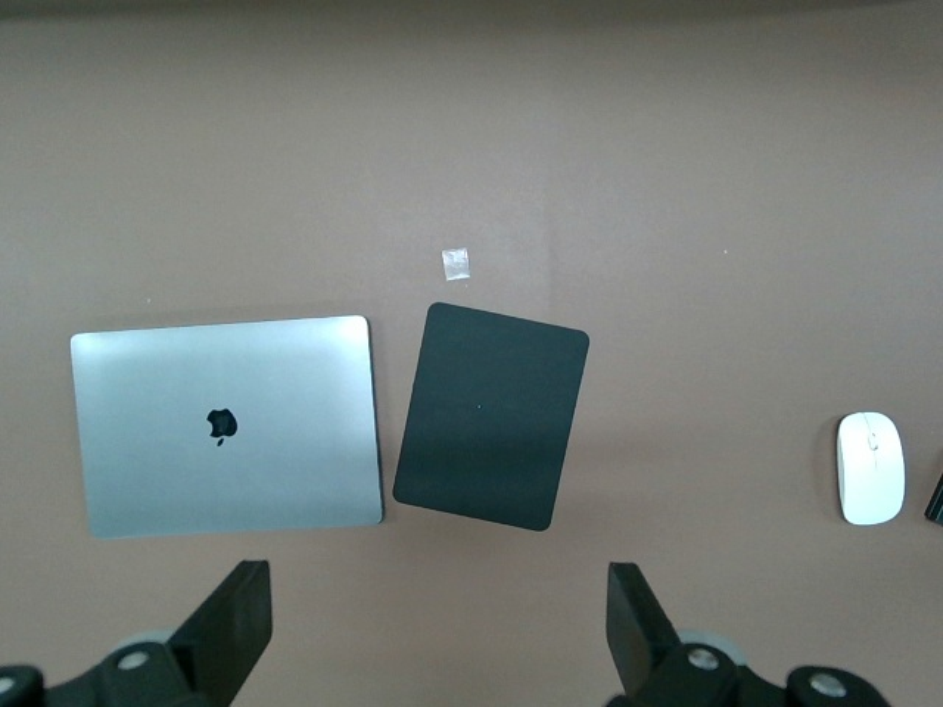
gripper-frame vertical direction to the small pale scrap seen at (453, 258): up
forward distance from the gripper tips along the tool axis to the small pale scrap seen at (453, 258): 0.411m
